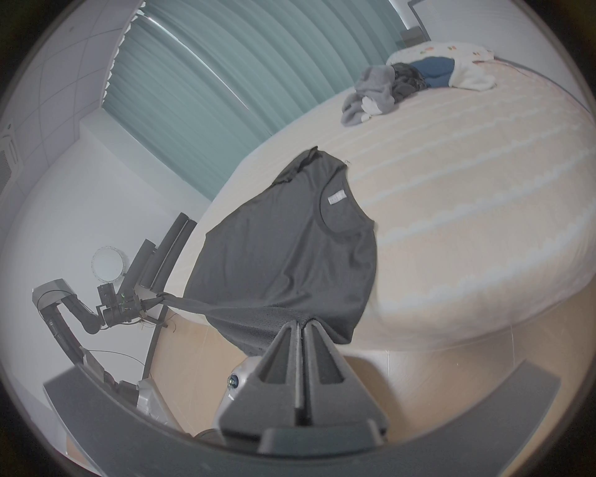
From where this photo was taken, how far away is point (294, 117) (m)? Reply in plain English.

In camera coordinates, point (294, 117) has a depth of 1.39 meters.

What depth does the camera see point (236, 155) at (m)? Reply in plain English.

The camera depth at point (236, 155) is 1.83 meters.

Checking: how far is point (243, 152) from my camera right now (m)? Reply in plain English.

Measured from the camera, point (243, 152) is 1.79 meters away.

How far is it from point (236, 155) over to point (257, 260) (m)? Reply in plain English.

Going straight from point (236, 155) to point (257, 260) covers 2.00 meters.

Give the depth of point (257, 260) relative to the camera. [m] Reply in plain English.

The image puts point (257, 260) at a depth of 0.31 meters.

